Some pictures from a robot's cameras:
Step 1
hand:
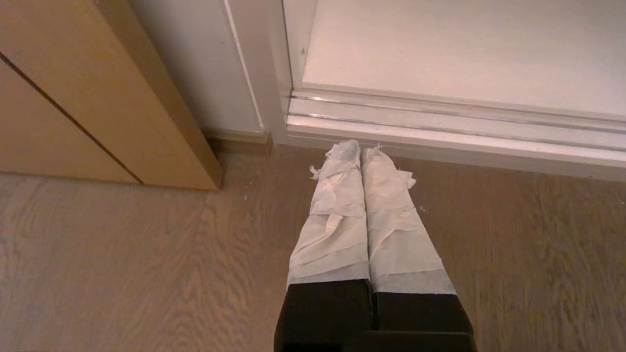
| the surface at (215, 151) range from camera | 801mm |
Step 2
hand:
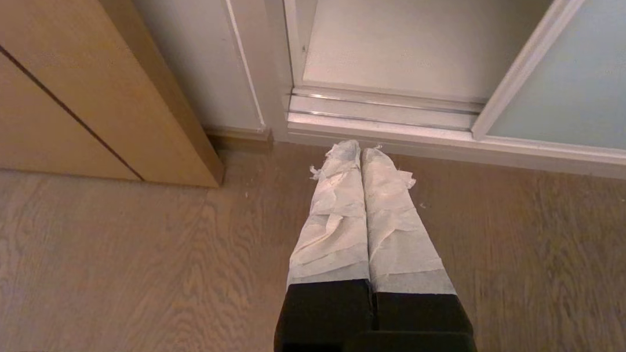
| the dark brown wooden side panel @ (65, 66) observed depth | 442mm |
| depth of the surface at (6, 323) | 675mm |
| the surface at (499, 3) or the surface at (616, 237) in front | the surface at (616, 237) |
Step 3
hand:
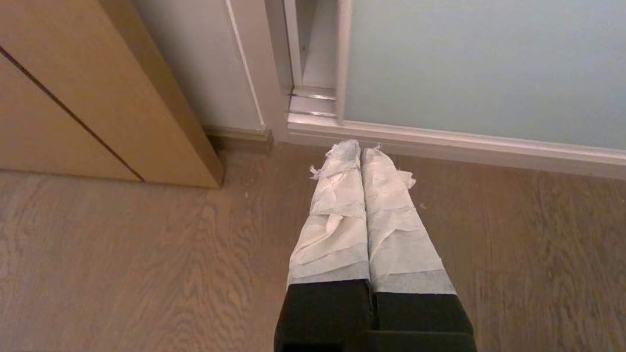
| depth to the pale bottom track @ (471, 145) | 734mm |
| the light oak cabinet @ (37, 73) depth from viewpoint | 459mm |
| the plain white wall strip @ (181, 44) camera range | 544mm |
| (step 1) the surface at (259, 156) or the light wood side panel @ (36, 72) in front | the light wood side panel @ (36, 72) |
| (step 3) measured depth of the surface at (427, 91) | 626mm |
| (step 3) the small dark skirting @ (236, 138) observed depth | 764mm |
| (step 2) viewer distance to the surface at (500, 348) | 635mm |
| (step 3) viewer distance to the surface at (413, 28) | 505mm |
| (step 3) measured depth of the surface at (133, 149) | 628mm |
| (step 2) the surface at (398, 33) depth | 827mm |
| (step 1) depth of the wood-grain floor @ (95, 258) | 717mm |
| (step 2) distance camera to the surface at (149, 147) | 619mm |
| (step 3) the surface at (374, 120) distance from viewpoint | 735mm |
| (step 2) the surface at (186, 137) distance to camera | 572mm |
